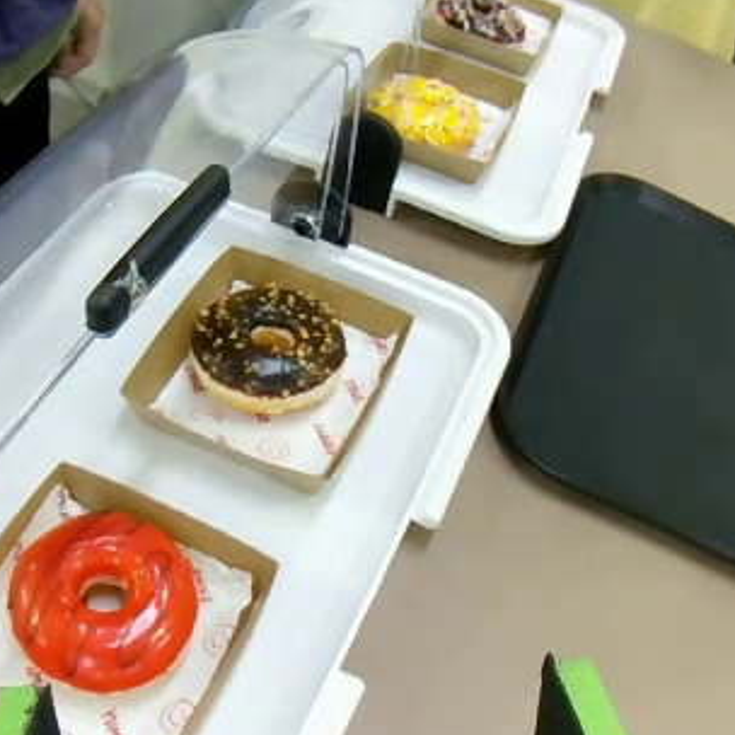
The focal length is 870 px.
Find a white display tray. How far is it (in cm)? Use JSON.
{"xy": [518, 204], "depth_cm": 65.3}
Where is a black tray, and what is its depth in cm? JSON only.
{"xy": [675, 390], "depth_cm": 56.6}
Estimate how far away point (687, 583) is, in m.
0.481
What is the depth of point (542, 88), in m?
0.764
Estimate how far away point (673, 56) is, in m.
0.875
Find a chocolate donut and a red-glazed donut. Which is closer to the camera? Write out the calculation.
Chocolate donut: at (267, 344), depth ≈ 52.5 cm
Red-glazed donut: at (100, 651), depth ≈ 39.6 cm
Depths: 39.6 < 52.5
Answer: red-glazed donut
